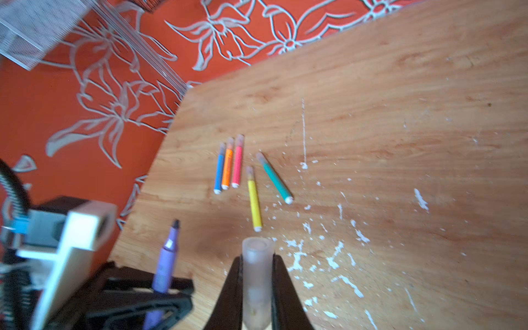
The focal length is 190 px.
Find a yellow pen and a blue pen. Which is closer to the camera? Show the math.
Yellow pen: pixel (253, 197), depth ≈ 37.2 cm
Blue pen: pixel (222, 145), depth ≈ 50.2 cm
Depths: 37.2 < 50.2
Closer: yellow pen
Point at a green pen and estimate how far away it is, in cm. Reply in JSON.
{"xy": [285, 193], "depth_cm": 34.1}
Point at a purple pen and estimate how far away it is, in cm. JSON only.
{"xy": [162, 281], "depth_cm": 16.9}
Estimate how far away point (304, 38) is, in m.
0.548
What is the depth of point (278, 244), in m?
0.319
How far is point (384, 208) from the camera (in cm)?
26.6
